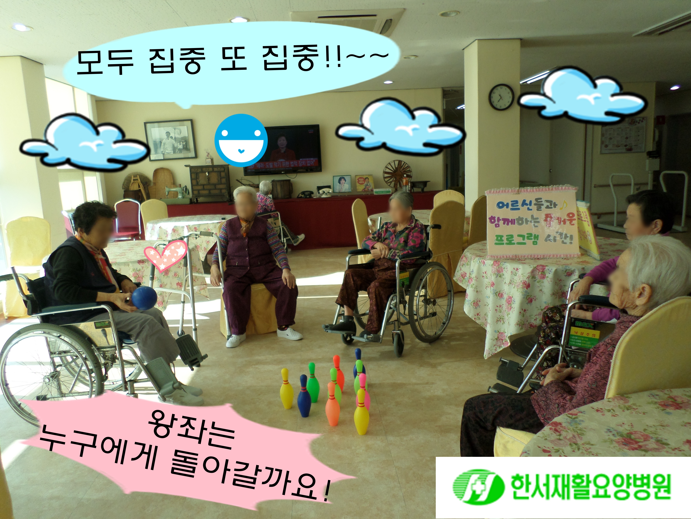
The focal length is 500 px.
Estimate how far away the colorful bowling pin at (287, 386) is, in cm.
272.9
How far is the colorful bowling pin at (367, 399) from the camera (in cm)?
262.6
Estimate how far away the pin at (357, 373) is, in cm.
279.2
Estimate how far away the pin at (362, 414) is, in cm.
241.7
